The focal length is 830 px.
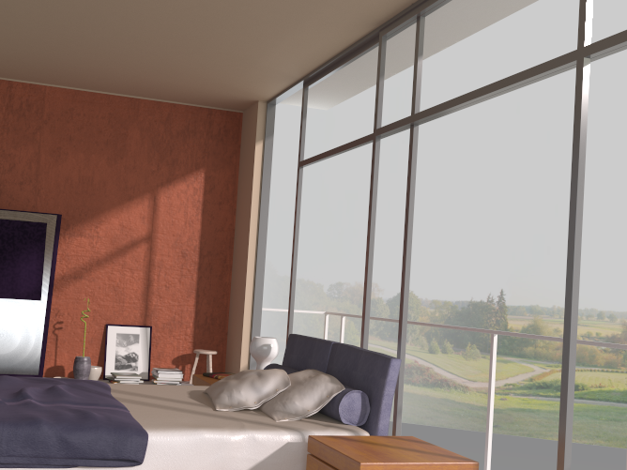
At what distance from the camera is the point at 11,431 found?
11.8ft

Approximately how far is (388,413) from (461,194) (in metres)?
20.8

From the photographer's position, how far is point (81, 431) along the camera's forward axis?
3695 mm

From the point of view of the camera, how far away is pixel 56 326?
815 centimetres

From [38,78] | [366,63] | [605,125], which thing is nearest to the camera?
[366,63]

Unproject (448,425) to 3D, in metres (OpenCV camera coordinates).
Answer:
(3.91, 5.54, 24.17)

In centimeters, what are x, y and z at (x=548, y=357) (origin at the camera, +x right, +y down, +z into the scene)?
(660, 346, 2344)

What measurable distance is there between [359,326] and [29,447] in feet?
72.0

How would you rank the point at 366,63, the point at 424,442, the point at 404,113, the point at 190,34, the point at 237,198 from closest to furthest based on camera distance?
1. the point at 424,442
2. the point at 190,34
3. the point at 366,63
4. the point at 237,198
5. the point at 404,113

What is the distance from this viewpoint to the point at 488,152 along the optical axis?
2451 centimetres

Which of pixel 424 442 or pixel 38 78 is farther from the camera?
pixel 38 78

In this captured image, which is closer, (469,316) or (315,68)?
(315,68)

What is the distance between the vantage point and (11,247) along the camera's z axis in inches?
301

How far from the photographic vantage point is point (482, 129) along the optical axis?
80.8ft

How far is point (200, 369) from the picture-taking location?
28.3 feet

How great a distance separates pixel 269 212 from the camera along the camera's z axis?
2661 cm

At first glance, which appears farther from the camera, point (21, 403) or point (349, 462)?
point (21, 403)

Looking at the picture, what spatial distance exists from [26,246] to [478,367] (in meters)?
18.3

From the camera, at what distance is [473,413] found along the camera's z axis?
943 inches

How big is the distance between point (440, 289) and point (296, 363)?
1938cm

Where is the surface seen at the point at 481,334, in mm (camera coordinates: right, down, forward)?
(4866, 2878, 24096)

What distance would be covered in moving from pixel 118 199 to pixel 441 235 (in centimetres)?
1732

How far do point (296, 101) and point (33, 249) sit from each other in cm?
291
